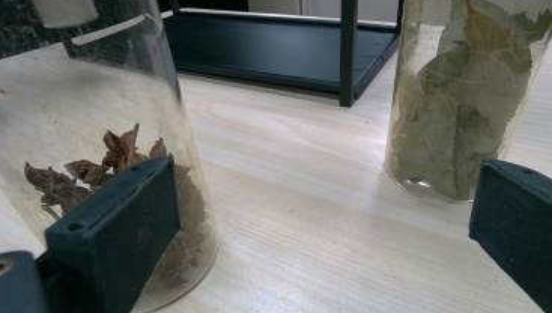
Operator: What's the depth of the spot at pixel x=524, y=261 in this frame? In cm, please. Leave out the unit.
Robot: 7.3
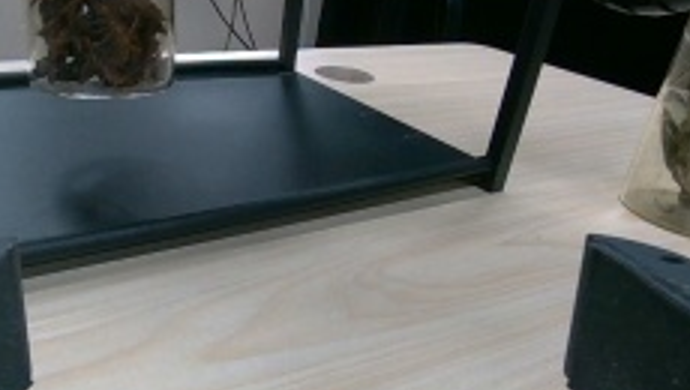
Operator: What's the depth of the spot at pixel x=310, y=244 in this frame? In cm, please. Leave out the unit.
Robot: 27.4
